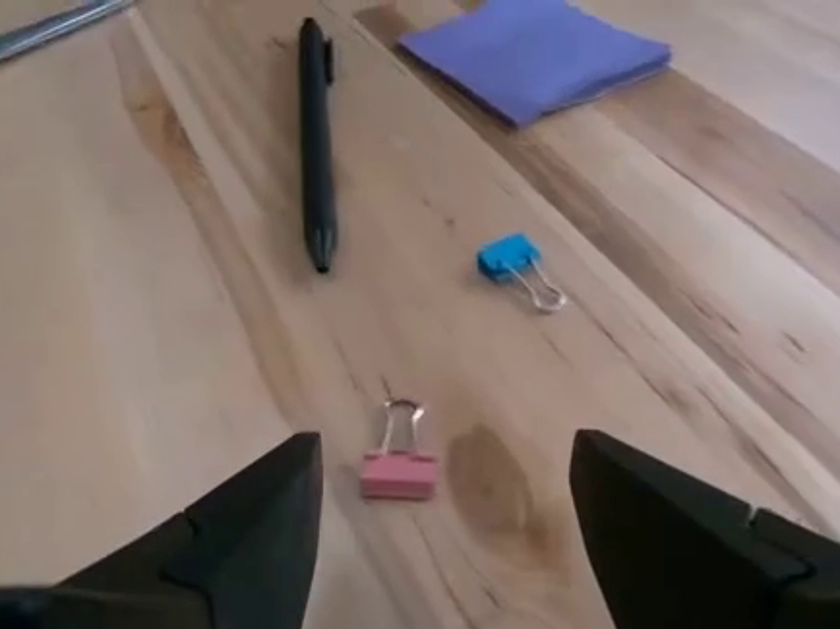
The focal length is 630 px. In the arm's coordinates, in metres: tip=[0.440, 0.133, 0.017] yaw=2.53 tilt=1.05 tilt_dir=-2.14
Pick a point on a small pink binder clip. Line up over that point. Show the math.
Small pink binder clip: at (399, 461)
Going straight down, the gripper lands at: (459, 517)
Error right in the image ≈ -0.012 m
Error up in the image ≈ 0.011 m
Image right, in the arm's axes = (cos(yaw), sin(yaw)) = (cos(2.53), sin(2.53)) = (-0.819, 0.574)
Image up, in the arm's axes = (-sin(yaw), cos(yaw)) = (-0.574, -0.819)
Move = error right * image right + error up * image up = -0.012 * (-0.819, 0.574) + 0.011 * (-0.574, -0.819) = (0.004, -0.016) m
New position = tip + move = (0.440, 0.133) + (0.004, -0.016) = (0.444, 0.117) m
Length of the move = sqrt(0.004^2 + (-0.016)^2) = 0.016 m
Already lined up (within 0.02 m)? 0.016 < 0.02, so yes
